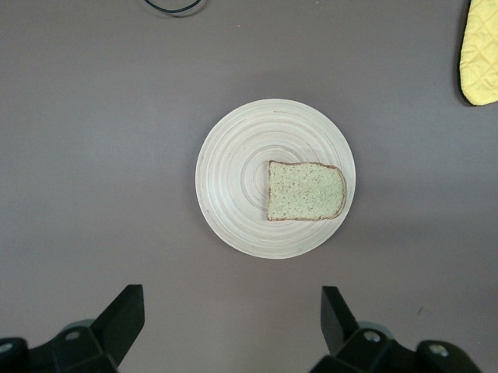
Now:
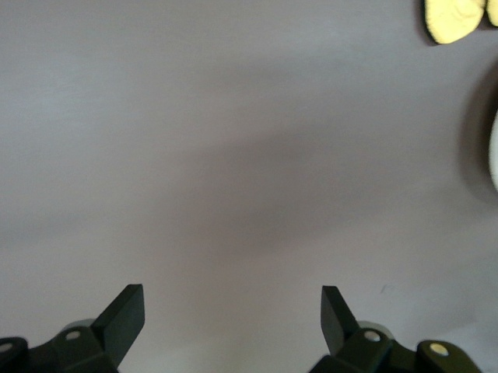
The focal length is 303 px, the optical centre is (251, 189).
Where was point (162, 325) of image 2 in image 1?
[228, 278]
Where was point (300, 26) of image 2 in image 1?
[363, 83]
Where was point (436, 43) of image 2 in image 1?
[473, 105]
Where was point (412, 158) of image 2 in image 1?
[451, 191]
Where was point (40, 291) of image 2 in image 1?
[162, 224]
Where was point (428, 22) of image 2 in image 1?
[463, 88]
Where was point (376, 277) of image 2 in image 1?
[412, 295]
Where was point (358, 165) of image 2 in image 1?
[400, 187]
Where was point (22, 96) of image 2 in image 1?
[192, 104]
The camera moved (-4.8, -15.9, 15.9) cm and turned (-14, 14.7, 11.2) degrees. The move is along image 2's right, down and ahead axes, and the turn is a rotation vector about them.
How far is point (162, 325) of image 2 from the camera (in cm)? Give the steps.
Match in image 1: (228, 278)
Lens distortion: small
Without the rotation = (228, 278) rotated by (14, -14.7, -11.2) degrees = (160, 214)
Disparity in y = 214 - 325 = -111 px
Pixels from centre = 214 - 189 = 25 px
Depth = (focal length × move down - pixels from centre × move ahead) / disparity = (303 × (-15.9) - 25 × 15.9) / (-111) = (-4817.7 - 397.5) / (-111) = -5215.2 / (-111) = 47.0 cm
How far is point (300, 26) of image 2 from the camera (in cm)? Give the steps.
Match in image 1: (363, 83)
Lens distortion: small
Without the rotation = (363, 83) rotated by (14, -14.7, -11.2) degrees = (258, -16)
Disparity in x = 258 - 300 = -42 px
Pixels from centre = 258 - 251 = 7 px
Depth = (focal length × move right - pixels from centre × move ahead) / disparity = (303 × (-4.8) - 7 × 15.9) / (-42) = (-1454.4 - 111.3) / (-42) = -1565.7 / (-42) = 37.3 cm
